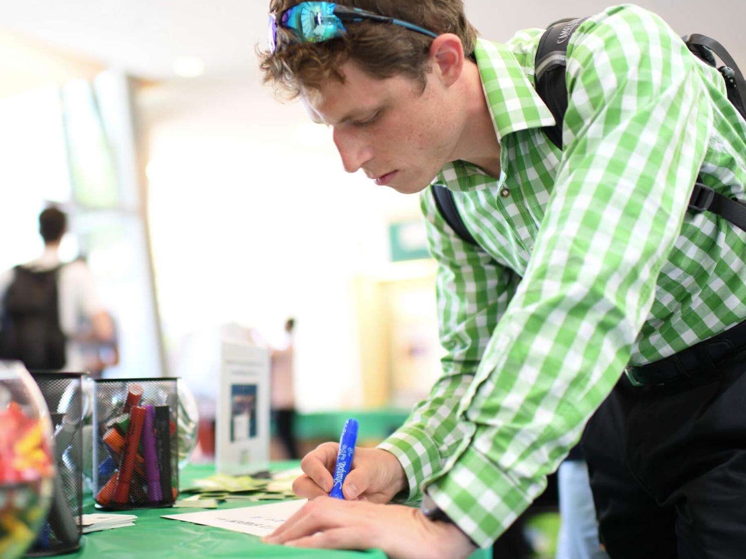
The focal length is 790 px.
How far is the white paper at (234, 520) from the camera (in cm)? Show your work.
Opposite edges: (164, 517), (307, 500)
Real span parallel to the image plane ~ 18.3 cm
Span in pixels = sqrt((307 - 164)**2 + (517 - 500)**2) = 144 px
Depth = focal length * real span / span in pixels = 790 * 18.3 / 144 = 100.4 cm
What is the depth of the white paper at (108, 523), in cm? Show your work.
Opposite edges: (82, 524), (137, 518)
Real span parallel to the image plane ~ 6.9 cm
Span in pixels = sqrt((137 - 82)**2 + (524 - 518)**2) = 55 px
Depth = focal length * real span / span in pixels = 790 * 6.9 / 55 = 99.1 cm
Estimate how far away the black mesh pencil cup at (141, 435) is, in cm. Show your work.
Opposite edges: (136, 378), (136, 507)
Real span parallel to the image plane ~ 18.5 cm
Span in pixels = 507 - 378 = 129 px
Depth = focal length * real span / span in pixels = 790 * 18.5 / 129 = 113.3 cm
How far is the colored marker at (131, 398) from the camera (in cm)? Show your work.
Opposite edges: (136, 383), (129, 413)
Real span parallel to the image plane ~ 4.5 cm
Span in pixels = sqrt((136 - 129)**2 + (413 - 383)**2) = 31 px
Depth = focal length * real span / span in pixels = 790 * 4.5 / 31 = 114.7 cm
